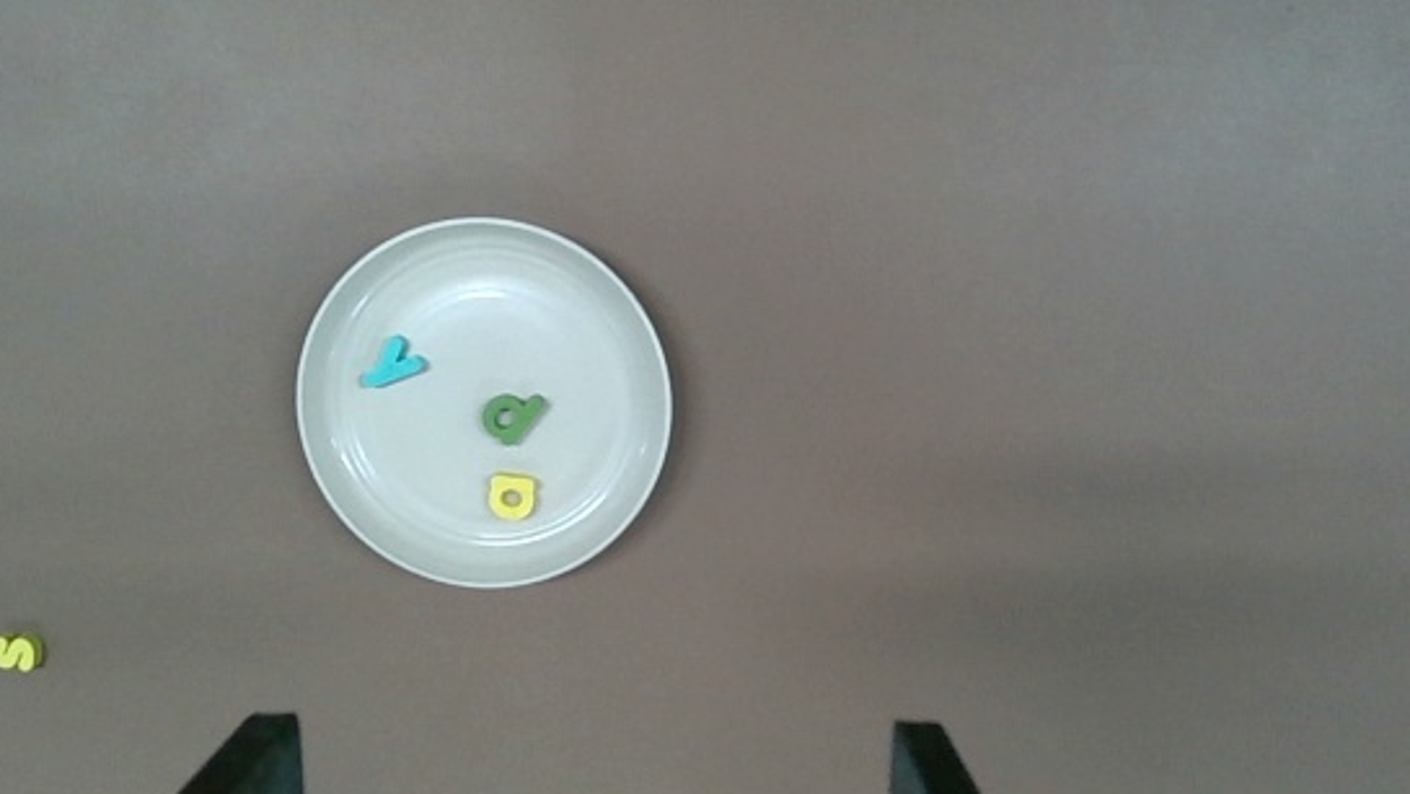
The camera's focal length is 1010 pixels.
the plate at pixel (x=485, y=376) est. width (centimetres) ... 19.7
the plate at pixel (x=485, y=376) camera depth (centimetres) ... 54.5
